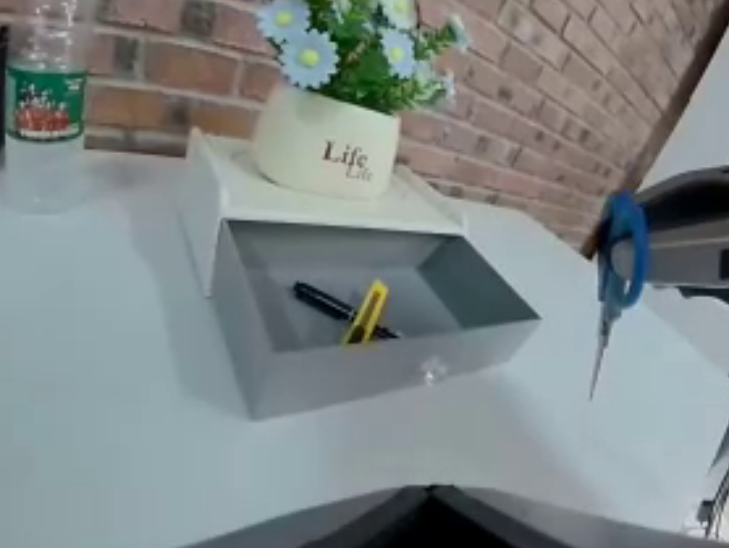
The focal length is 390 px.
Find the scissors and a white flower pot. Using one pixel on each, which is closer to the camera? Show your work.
Scissors: pixel (625, 218), depth ≈ 18.7 cm
White flower pot: pixel (315, 145), depth ≈ 29.0 cm
Compare the depths: 18.7 < 29.0
Closer: scissors
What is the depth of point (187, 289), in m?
0.269
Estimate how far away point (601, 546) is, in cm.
6.7
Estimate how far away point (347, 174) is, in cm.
31.6
